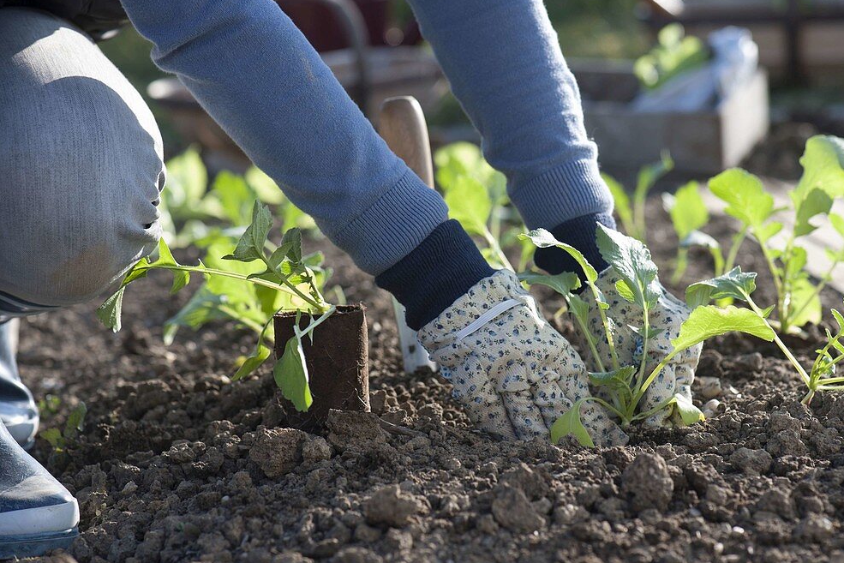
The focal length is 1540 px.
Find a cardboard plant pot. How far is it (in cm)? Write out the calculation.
Position in the image: (329, 363)
Edges: (320, 426), (337, 306)
Apparent size = √((337 − 320)² + (426 − 306)²) = 121 px
True size ≈ 9.6 cm
Distance = focal length × true size / apparent size = 1540 × 9.6 / 121 = 122.2 cm
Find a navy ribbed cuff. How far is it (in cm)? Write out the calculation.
Position in the image: (434, 273)
Edges: (398, 302), (473, 242)
Apparent size = √((473 − 398)² + (302 − 242)²) = 96 px
True size ≈ 7.4 cm
Distance = focal length × true size / apparent size = 1540 × 7.4 / 96 = 118.7 cm
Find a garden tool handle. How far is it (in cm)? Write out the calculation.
Position in the image: (416, 159)
Edges: (405, 97), (413, 372)
Apparent size = √((413 − 405)² + (372 − 97)²) = 275 px
True size ≈ 24.5 cm
Distance = focal length × true size / apparent size = 1540 × 24.5 / 275 = 137.2 cm
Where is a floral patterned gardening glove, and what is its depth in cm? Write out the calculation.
Position in the image: (511, 362)
Edges: (449, 308), (622, 444)
Apparent size = √((622 − 449)² + (444 − 308)²) = 220 px
True size ≈ 17.0 cm
Distance = focal length × true size / apparent size = 1540 × 17.0 / 220 = 119.0 cm
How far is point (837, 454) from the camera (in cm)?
116.7
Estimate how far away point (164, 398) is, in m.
1.42
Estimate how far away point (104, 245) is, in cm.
123.2
